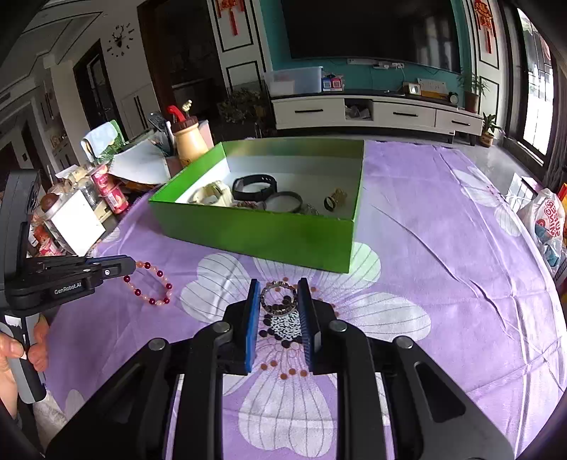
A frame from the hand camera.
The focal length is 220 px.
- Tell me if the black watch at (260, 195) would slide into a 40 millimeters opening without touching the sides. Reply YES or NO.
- NO
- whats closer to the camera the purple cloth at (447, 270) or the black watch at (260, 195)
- The purple cloth is nearer the lens.
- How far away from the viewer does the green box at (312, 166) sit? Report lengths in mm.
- That's 371 millimeters.
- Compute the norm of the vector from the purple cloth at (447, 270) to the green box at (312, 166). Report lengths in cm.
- Around 27.4 centimeters, point to point.
